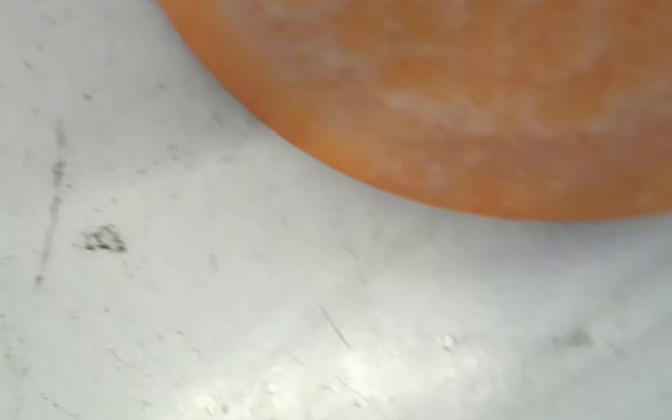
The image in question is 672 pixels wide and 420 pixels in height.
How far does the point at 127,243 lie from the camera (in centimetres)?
15.4

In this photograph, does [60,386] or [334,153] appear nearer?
[334,153]

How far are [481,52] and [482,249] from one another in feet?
0.150

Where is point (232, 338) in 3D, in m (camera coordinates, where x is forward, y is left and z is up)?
(0.158, 0.033, -0.037)

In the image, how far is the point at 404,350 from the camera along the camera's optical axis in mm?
154

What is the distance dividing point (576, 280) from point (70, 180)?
0.468 ft

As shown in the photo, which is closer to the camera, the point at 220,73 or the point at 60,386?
the point at 220,73

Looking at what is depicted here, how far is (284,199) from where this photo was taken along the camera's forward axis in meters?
0.147

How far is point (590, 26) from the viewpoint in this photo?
0.128 meters

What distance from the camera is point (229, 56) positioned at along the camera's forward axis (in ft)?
0.440

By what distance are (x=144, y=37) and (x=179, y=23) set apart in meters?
0.013

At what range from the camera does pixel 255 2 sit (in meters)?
0.131

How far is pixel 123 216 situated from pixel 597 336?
13.3 centimetres

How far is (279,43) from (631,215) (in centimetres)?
9.0

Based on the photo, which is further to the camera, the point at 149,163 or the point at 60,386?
the point at 60,386

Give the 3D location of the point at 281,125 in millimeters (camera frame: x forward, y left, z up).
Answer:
(138, 15, 20)

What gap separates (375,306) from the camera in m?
0.152

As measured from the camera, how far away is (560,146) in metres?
0.133

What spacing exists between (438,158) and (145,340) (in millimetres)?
103

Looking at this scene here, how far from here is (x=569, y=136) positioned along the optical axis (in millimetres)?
132

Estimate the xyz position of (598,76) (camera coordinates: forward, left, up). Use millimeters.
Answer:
(130, -55, 27)
